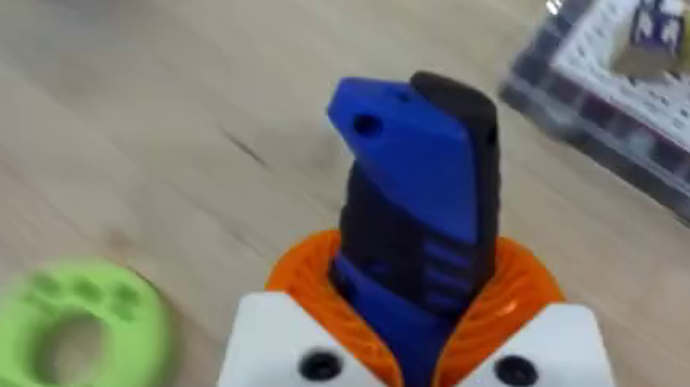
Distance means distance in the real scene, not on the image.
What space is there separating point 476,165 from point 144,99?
283mm

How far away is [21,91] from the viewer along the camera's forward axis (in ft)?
1.22

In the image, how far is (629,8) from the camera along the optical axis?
349mm

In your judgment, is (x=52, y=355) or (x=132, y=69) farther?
(x=132, y=69)

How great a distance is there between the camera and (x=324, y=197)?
0.35 metres

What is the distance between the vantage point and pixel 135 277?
310mm

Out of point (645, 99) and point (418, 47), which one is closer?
point (645, 99)

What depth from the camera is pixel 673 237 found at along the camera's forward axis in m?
0.34

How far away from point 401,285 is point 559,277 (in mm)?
212

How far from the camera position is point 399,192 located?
0.460ft

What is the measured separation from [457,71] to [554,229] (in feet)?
0.39

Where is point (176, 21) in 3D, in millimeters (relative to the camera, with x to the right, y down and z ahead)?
(-107, -111, 391)

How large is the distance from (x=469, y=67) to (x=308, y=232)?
150 mm

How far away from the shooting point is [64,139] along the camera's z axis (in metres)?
0.36

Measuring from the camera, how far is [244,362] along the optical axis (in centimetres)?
12.0

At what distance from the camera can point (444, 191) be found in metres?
0.14

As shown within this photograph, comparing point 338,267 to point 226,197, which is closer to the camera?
point 338,267

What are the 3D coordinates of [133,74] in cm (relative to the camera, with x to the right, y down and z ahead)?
(-12.9, -7.4, 37.6)

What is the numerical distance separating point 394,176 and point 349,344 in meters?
0.04

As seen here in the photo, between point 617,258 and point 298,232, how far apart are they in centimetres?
18.8

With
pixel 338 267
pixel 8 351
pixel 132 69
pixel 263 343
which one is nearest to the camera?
pixel 263 343

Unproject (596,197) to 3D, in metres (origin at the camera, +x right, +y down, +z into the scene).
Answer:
(0.153, 0.002, 0.345)

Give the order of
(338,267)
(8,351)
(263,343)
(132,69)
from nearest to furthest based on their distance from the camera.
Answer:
1. (263,343)
2. (338,267)
3. (8,351)
4. (132,69)
